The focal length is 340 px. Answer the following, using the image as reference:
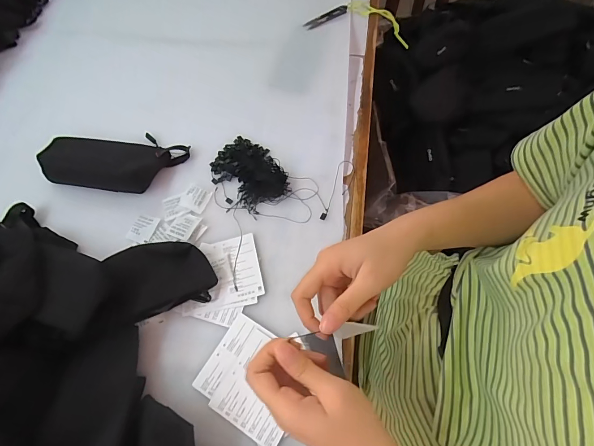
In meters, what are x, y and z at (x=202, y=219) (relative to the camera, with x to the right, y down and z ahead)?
(-0.138, -0.005, 0.490)

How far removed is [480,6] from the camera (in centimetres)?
81.6

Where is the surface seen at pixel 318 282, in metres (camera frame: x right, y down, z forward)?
(0.019, 0.052, 0.297)

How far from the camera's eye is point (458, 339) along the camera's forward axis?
324 millimetres

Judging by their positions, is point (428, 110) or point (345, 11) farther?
point (428, 110)

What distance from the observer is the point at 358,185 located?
51.7 centimetres

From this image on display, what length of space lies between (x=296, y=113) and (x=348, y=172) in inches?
5.96

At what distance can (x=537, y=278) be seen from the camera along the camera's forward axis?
24.2 cm

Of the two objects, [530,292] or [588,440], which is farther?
[530,292]

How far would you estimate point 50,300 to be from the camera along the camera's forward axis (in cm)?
37.2

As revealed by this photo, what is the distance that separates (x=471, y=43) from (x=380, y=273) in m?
0.71

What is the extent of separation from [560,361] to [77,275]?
1.518 ft

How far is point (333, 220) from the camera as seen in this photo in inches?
19.17

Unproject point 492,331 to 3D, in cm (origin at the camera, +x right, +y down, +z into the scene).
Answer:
(16.8, 9.3, 29.0)

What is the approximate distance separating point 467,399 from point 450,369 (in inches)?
1.01

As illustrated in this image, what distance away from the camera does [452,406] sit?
0.30 metres

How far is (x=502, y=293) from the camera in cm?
28.0

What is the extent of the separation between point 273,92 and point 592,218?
1.631 ft

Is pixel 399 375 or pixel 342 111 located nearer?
pixel 399 375

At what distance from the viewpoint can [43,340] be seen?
14.65 inches

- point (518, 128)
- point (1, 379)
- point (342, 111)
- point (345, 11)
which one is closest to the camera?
point (1, 379)

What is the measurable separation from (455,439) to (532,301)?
14.3 centimetres

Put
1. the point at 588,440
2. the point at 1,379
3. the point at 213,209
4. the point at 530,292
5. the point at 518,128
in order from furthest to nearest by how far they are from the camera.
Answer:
the point at 518,128 → the point at 213,209 → the point at 1,379 → the point at 530,292 → the point at 588,440
